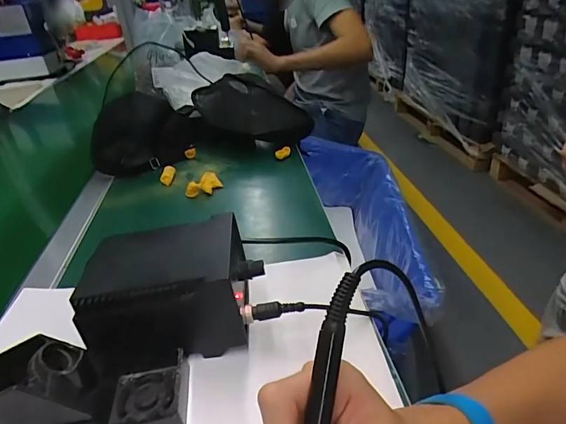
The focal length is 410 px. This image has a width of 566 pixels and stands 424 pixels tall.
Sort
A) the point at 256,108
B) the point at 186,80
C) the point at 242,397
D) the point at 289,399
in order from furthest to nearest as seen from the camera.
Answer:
1. the point at 186,80
2. the point at 256,108
3. the point at 242,397
4. the point at 289,399

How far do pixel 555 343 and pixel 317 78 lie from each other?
38.40 inches

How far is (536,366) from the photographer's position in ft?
1.111

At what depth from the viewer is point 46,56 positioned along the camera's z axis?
1.545 meters

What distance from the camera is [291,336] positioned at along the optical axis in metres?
0.400

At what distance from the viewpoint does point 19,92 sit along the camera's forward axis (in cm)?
138.2

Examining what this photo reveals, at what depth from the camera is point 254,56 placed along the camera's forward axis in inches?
41.95

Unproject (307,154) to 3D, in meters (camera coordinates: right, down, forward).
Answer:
(0.062, -0.147, 1.062)

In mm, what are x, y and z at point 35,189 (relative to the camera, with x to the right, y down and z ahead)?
(-779, -69, 1294)

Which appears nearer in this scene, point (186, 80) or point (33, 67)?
point (186, 80)

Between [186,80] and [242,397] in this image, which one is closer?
[242,397]

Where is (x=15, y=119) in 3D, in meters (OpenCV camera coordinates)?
(-0.991, -0.343, 1.521)

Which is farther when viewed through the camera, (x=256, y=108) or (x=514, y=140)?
(x=514, y=140)

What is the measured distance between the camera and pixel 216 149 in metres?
0.834

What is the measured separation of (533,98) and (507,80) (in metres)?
0.215

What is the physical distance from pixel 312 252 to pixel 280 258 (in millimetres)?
40

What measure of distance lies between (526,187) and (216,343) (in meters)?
1.574

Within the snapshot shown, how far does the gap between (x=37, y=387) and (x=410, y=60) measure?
2.010m

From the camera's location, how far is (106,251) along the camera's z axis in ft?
1.307

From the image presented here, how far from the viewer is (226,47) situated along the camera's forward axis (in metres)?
1.414

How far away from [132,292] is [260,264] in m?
0.121

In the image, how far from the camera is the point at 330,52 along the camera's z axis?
3.695 feet

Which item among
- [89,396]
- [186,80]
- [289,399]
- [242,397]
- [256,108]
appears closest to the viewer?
[289,399]
